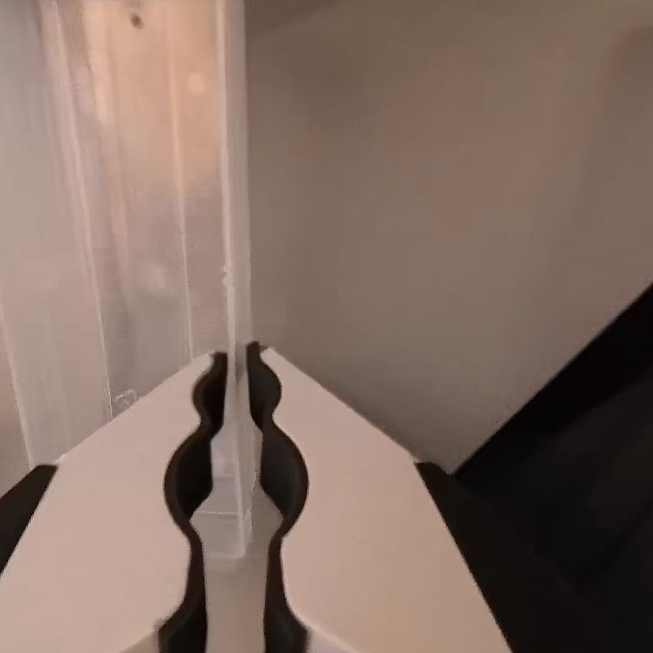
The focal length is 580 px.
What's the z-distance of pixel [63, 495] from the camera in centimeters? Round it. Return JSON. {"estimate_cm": 8}
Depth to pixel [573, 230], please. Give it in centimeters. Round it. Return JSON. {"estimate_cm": 20}
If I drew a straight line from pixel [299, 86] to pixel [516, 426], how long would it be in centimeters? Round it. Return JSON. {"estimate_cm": 13}
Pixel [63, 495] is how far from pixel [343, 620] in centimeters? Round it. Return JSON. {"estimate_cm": 5}
